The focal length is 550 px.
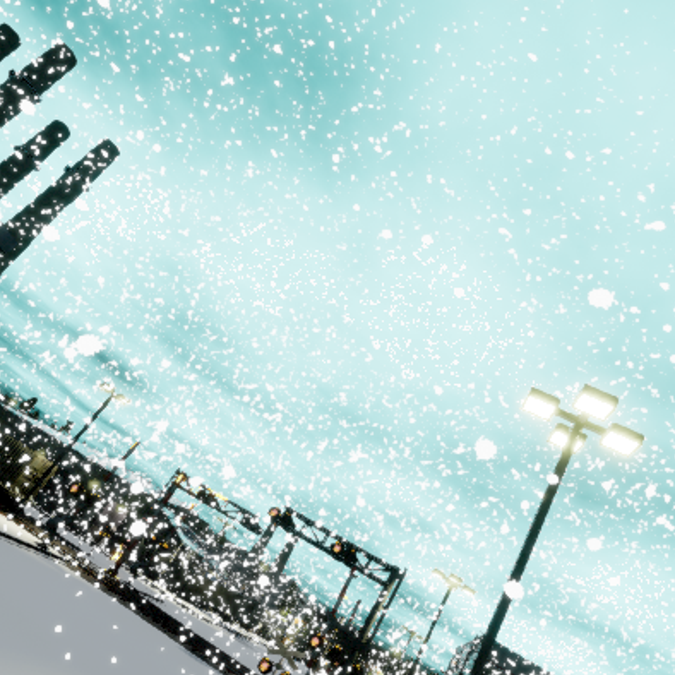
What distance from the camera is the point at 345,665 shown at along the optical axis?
26.0 m

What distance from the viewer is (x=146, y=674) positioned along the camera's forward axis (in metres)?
16.5

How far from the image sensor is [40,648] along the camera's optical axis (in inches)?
491

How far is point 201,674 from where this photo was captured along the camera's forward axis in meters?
22.7

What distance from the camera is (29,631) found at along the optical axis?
1336cm

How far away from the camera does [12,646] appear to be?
449 inches

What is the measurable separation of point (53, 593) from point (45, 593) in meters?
1.12

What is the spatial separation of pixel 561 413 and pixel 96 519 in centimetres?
6616

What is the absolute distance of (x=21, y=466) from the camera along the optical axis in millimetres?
34525

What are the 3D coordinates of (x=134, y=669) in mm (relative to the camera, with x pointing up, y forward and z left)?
(-10575, 16183, 6416)

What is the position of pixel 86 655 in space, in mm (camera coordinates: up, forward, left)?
(-8979, 14373, 7021)

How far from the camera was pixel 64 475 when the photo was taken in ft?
223

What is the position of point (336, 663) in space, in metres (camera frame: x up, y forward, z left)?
(-16.53, 25.70, 0.04)

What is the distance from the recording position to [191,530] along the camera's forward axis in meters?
76.7

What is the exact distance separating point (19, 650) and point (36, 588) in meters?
8.88

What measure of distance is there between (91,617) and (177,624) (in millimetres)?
14902

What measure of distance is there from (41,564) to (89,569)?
8.47 meters
